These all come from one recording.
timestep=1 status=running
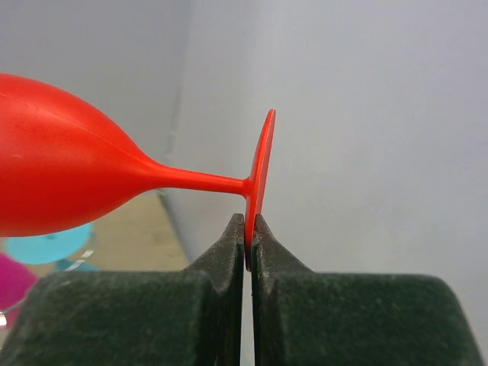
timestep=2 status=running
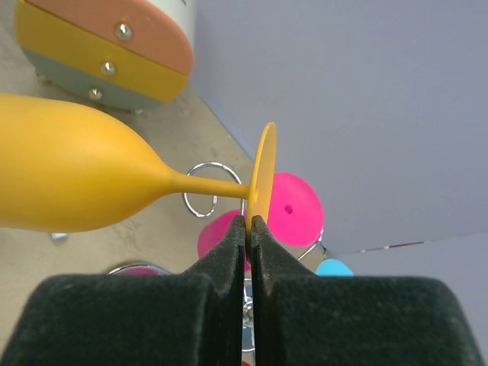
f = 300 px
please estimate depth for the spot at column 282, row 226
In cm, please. around 27.9 cm
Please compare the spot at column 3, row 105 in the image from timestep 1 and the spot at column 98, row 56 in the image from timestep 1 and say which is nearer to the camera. the spot at column 3, row 105 in the image from timestep 1
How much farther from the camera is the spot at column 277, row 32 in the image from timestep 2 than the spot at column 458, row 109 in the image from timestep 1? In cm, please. 30.3 cm
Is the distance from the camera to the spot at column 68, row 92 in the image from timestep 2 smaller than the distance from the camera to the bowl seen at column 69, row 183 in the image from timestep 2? no
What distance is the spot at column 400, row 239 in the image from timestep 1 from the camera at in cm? around 29.4 cm
